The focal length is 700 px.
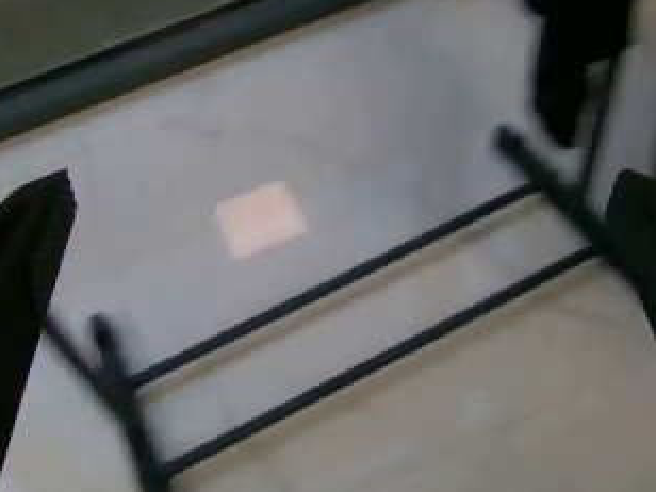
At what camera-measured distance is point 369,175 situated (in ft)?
3.809

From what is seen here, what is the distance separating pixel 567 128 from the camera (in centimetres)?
73.8

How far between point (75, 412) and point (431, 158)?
0.679 m

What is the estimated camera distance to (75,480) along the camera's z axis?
0.896 m

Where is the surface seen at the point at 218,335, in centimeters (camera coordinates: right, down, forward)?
(-15.6, 12.5, 97.9)

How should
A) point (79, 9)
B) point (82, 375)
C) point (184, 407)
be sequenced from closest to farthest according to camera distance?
point (82, 375), point (184, 407), point (79, 9)

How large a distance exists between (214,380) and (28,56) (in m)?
0.764

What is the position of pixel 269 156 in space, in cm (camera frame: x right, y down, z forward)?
(-10.4, -15.7, 120.4)

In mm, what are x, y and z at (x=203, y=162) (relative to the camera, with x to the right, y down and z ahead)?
(-221, -147, 1212)

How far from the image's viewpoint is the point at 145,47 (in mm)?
1327

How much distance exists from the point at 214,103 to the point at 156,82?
0.138 meters

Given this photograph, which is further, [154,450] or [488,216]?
[488,216]

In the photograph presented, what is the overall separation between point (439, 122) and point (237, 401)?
0.598 meters

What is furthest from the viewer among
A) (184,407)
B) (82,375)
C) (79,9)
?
(79,9)

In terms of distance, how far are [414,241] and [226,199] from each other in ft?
1.062

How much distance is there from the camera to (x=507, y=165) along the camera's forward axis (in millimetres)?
1152

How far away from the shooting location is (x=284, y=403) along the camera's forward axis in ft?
3.044

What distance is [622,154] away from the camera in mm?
1149

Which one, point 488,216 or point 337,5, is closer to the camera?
point 488,216

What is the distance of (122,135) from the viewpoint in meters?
1.270

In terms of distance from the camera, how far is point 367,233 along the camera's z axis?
109.1 centimetres

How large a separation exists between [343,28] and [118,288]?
2.294 ft

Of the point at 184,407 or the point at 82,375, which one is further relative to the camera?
the point at 184,407
